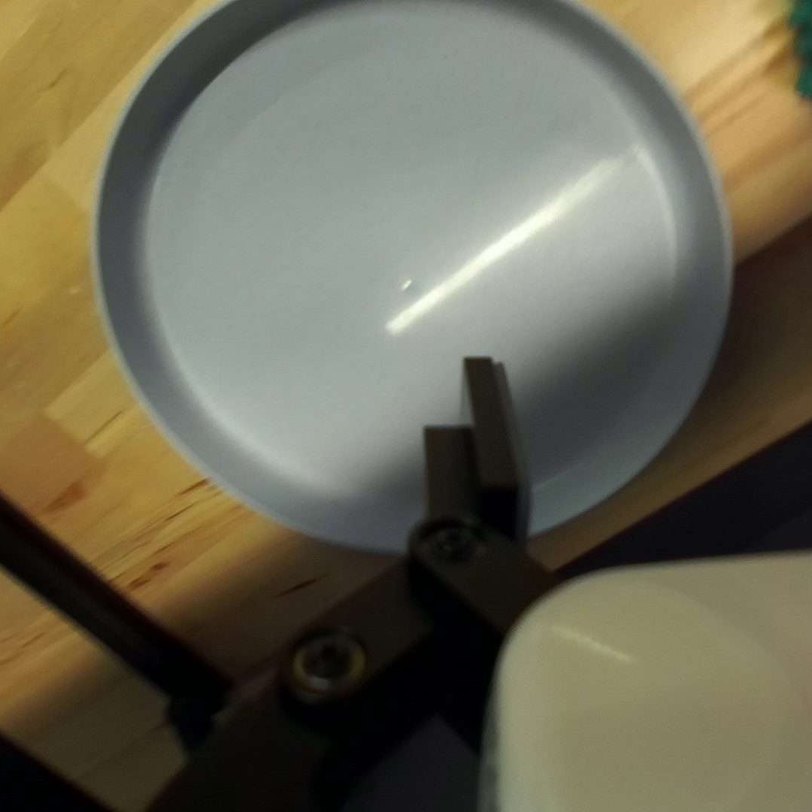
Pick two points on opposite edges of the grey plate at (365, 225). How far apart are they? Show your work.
Actual size ≈ 24.8 cm
Edges: (99, 276), (731, 276)
Size in the image = 731 - 99 = 632 px
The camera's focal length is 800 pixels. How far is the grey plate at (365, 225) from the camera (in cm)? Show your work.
Distance from the camera = focal length * actual size / size in the image = 800 * 24.8 / 632 = 31.4 cm
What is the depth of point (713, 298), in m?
0.307
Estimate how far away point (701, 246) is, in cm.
30.6
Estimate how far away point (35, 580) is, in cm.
40.8
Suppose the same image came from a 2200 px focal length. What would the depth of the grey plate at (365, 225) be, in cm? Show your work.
Distance from the camera = focal length * actual size / size in the image = 2200 * 24.8 / 632 = 86.3 cm
